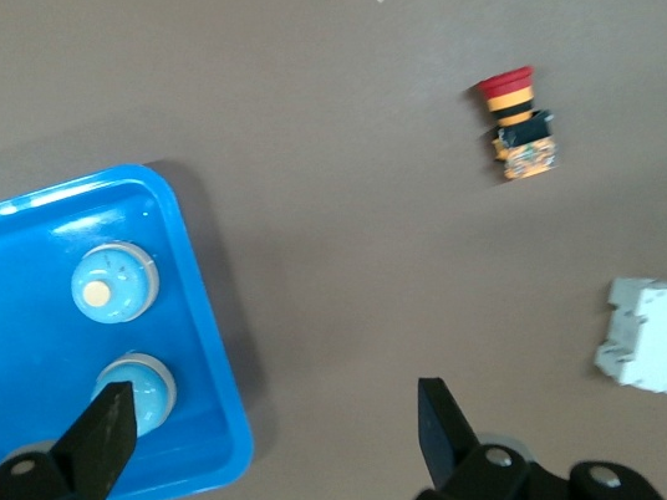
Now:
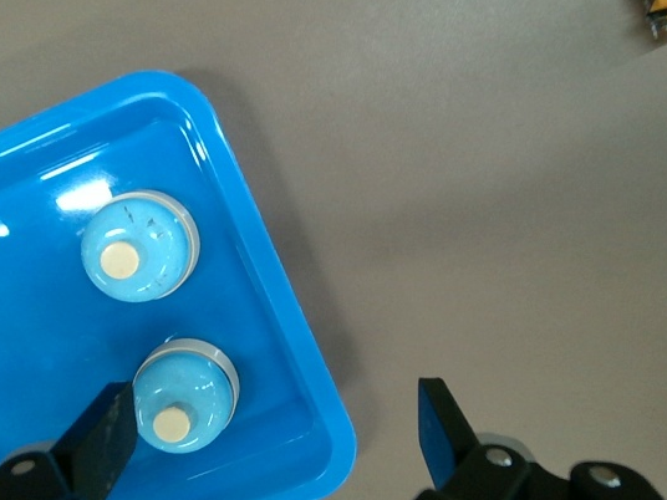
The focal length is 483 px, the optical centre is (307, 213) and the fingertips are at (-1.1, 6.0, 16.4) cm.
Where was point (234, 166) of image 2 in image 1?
[185, 236]
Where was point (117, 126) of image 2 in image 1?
[105, 197]
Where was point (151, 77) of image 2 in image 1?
[133, 169]
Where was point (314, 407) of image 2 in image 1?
[225, 417]
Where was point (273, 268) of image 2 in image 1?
[204, 310]
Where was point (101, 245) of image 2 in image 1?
[85, 281]
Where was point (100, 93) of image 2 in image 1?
[94, 176]
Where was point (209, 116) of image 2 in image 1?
[172, 200]
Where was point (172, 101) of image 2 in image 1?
[146, 186]
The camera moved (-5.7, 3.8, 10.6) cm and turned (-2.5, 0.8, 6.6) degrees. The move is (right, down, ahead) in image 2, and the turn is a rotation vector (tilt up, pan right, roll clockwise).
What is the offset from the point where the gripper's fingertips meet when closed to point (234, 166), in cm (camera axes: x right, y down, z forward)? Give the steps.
Same point in image 1: (185, 236)
Lens distortion: small
With the camera's turn undone = (185, 236) rotated by (2.5, -0.8, -6.6) degrees = (180, 229)
Disparity in y = 229 - 166 = 63 px
Pixels from centre = 229 - 213 = 16 px
Depth = (focal length · move down - pixels from centre · move ahead) / disparity = (483 · 3.8 - 16 · 10.6) / 63 = (1835.4 - 169.6) / 63 = 1665.8 / 63 = 26.4 cm
Right of the camera = (x - centre x) · depth / focal length = (234 - 307) · 26.4 / 483 = -4.0 cm
Down from the camera = (y - centre y) · depth / focal length = (166 - 213) · 26.4 / 483 = -2.6 cm
From the fingertips = (right, down, depth) - fingertips = (-4.0, -2.6, 26.4) - (-1.1, 6.0, 16.4) = (-2.9, -8.6, 10.0) cm
Would the fingertips close on that exact spot? no
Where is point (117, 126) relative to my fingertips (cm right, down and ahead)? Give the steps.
Same point in image 1: (105, 197)
Lens distortion: small
With the camera's turn undone = (105, 197) rotated by (2.5, -0.8, -6.6) degrees = (95, 200)
Disparity in y = 200 - 126 = 74 px
Pixels from centre = 200 - 213 = -13 px
Depth = (focal length · move down - pixels from centre · move ahead) / disparity = (483 · 3.8 - (-13) · 10.6) / 74 = (1835.4 - (-137.8)) / 74 = 1973.2 / 74 = 26.7 cm
Right of the camera = (x - centre x) · depth / focal length = (117 - 307) · 26.7 / 483 = -10.5 cm
Down from the camera = (y - centre y) · depth / focal length = (126 - 213) · 26.7 / 483 = -4.8 cm
From the fingertips = (right, down, depth) - fingertips = (-10.5, -4.8, 26.7) - (-1.1, 6.0, 16.4) = (-9.4, -10.8, 10.3) cm
Would the fingertips close on that exact spot? no
